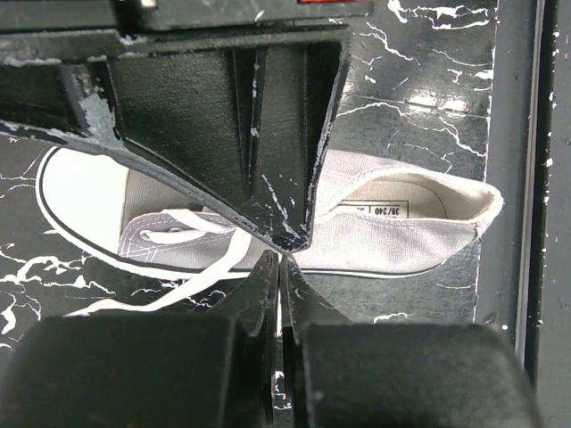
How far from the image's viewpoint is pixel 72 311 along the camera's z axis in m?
0.225

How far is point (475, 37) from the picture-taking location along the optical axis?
10.15 inches

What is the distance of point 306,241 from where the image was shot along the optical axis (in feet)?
0.440

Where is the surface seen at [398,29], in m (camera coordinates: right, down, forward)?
(0.083, -0.140, 0.256)

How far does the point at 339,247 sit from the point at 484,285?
0.116m

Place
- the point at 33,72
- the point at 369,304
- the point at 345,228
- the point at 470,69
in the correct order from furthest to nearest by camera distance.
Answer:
the point at 470,69 → the point at 369,304 → the point at 345,228 → the point at 33,72

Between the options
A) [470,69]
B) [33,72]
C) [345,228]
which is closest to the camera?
[33,72]

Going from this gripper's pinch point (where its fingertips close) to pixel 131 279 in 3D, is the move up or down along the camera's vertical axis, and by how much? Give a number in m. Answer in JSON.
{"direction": "down", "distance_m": 0.022}

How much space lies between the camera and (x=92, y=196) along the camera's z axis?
19.1cm

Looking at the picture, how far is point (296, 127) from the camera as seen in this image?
106 mm

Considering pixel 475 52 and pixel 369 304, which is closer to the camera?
pixel 369 304

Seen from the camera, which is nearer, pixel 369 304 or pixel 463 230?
pixel 463 230

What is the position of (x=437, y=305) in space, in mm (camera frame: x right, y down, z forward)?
(102, 60, 233)

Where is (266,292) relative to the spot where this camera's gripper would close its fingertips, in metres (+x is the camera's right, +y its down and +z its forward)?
(-0.004, 0.002, -0.050)

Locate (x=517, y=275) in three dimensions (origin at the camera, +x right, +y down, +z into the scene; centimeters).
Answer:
(16.1, 4.1, 24.1)

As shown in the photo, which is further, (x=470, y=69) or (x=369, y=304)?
(x=470, y=69)

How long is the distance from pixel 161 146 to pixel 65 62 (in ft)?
0.101

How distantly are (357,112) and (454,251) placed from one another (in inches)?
4.58

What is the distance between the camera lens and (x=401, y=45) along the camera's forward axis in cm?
25.5

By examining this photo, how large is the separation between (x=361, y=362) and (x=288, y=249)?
0.100 m

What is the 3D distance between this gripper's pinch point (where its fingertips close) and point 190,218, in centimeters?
6.2

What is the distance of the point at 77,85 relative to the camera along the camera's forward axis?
0.229 ft

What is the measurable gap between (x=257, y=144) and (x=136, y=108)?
34mm

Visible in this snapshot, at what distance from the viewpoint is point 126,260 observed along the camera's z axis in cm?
20.1

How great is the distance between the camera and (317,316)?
84 millimetres

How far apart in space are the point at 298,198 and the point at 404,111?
0.547 feet

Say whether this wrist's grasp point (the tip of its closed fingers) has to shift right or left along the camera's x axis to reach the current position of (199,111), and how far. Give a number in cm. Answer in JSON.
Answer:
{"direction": "left", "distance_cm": 2.1}
